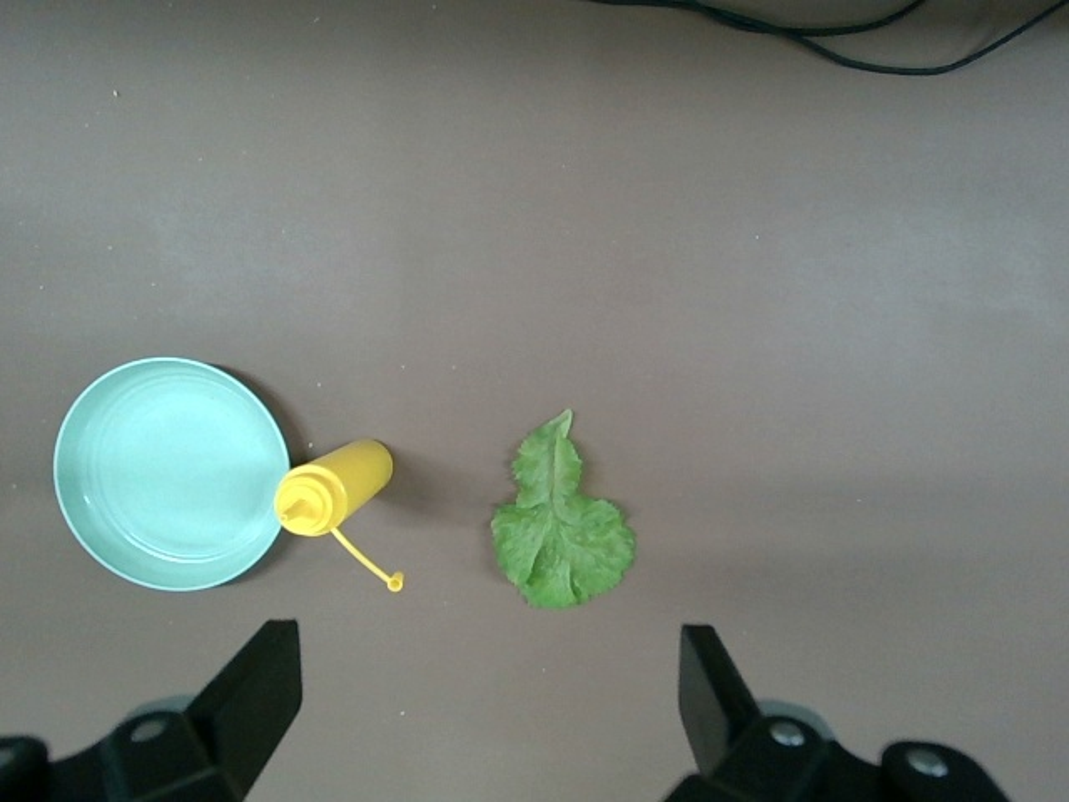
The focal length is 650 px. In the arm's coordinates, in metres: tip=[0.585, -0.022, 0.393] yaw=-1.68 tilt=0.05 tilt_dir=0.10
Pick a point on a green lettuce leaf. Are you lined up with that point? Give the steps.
Green lettuce leaf: pixel (562, 535)
Where the gripper would land: (526, 443)
Gap right in the image ≈ 0.029 m
Gap up in the image ≈ -0.079 m
Image right, in the arm's axes = (cos(yaw), sin(yaw)) = (cos(-1.68), sin(-1.68)) = (-0.109, -0.994)
Image up, in the arm's axes = (-sin(yaw), cos(yaw)) = (0.994, -0.109)
Move = gap right · image right + gap up · image up = 0.029 · (-0.109, -0.994) + (-0.079) · (0.994, -0.109) = (-0.082, -0.020) m
Goal = tip + move = (0.585, -0.022) + (-0.082, -0.020) = (0.503, -0.042) m
Distance to move = √((-0.082)² + (-0.020)²) = 0.084 m
Lined up (within 0.02 m)? 0.084 ≥ 0.02, so no
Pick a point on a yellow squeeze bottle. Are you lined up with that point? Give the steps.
Yellow squeeze bottle: pixel (334, 487)
Where the gripper would land: (526, 443)
Gap right in the image ≈ -0.123 m
Gap up in the image ≈ -0.009 m
Image right, in the arm's axes = (cos(yaw), sin(yaw)) = (cos(-1.68), sin(-1.68)) = (-0.109, -0.994)
Image up, in the arm's axes = (-sin(yaw), cos(yaw)) = (0.994, -0.109)
Move = gap right · image right + gap up · image up = -0.123 · (-0.109, -0.994) + (-0.009) · (0.994, -0.109) = (0.004, 0.123) m
Goal = tip + move = (0.585, -0.022) + (0.004, 0.123) = (0.589, 0.101) m
Distance to move = √(0.004² + 0.123²) = 0.123 m
Lined up (within 0.02 m)? 0.123 ≥ 0.02, so no
